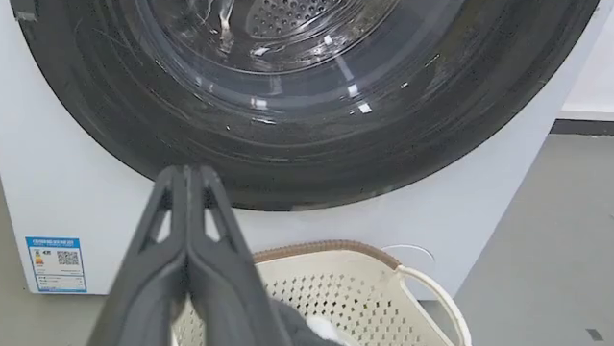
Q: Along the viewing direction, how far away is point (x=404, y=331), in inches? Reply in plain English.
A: From the viewpoint of this photo, point (x=404, y=331) is 24 in away.
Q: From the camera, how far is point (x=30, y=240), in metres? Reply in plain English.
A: In this image, the depth of point (x=30, y=240) is roughly 0.54 m.
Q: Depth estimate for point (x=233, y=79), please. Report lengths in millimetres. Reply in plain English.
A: The distance between the lens and point (x=233, y=79) is 503 mm.
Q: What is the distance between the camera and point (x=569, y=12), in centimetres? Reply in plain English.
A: Point (x=569, y=12) appears at a camera distance of 44 cm.
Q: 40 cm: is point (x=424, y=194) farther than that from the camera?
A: Yes.
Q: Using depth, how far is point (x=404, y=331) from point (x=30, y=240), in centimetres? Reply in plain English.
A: Measured in 3D, the distance from point (x=404, y=331) to point (x=30, y=240) is 47 cm.
